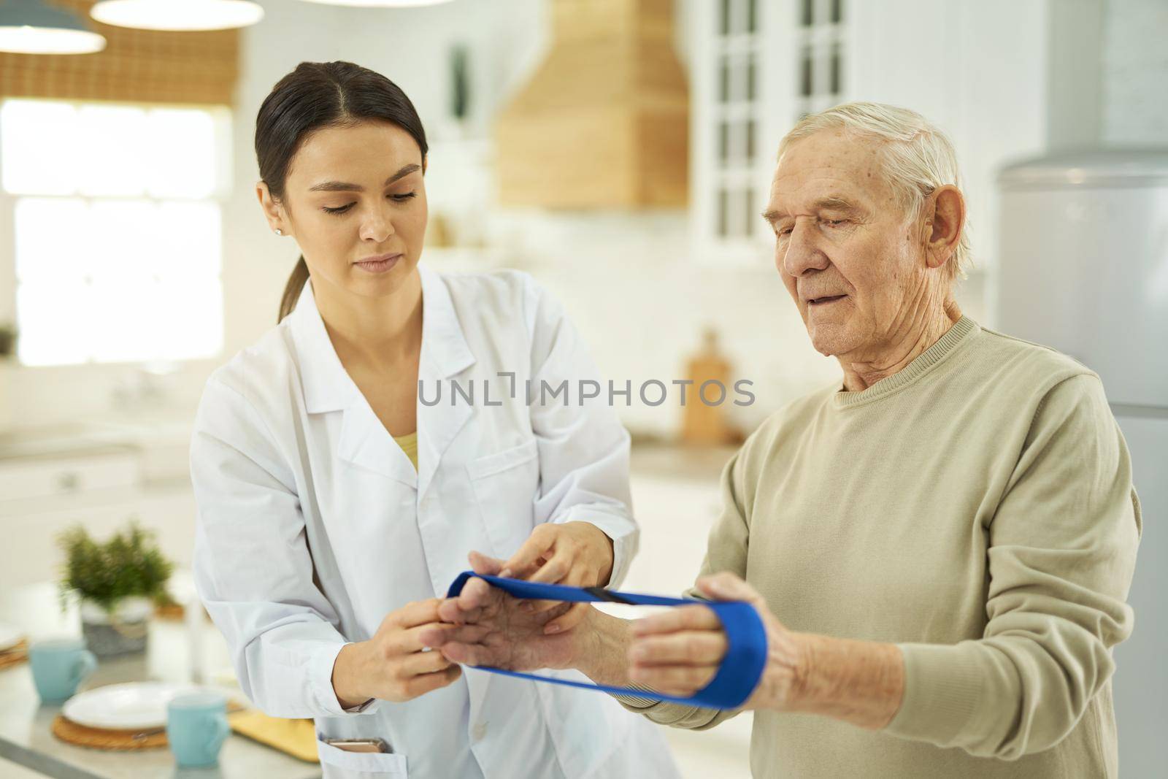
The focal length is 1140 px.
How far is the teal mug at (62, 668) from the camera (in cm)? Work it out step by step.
Opposite edges: (28, 664), (96, 664)
True size ≈ 11.7 cm
Size in pixels = 96 - 28 = 68 px
Distance from the camera = focal length × true size / size in pixels = 1140 × 11.7 / 68 = 196.1 cm
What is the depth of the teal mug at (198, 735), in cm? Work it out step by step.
Opposite edges: (198, 691), (198, 769)
True size ≈ 11.6 cm
Size in pixels = 769 - 691 = 78 px
Distance from the camera = focal length × true size / size in pixels = 1140 × 11.6 / 78 = 169.5 cm
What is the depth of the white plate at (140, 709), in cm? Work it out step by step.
Opposite edges: (73, 696), (202, 690)
True size ≈ 21.8 cm
Size in pixels = √((202 - 73)² + (696 - 690)²) = 129 px
Distance from the camera = focal length × true size / size in pixels = 1140 × 21.8 / 129 = 192.7 cm
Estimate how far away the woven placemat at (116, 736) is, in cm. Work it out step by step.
Opposite edges: (50, 729), (167, 742)
True size ≈ 18.6 cm
Size in pixels = √((167 - 50)² + (742 - 729)²) = 118 px
Distance from the camera = focal length × true size / size in pixels = 1140 × 18.6 / 118 = 179.7 cm
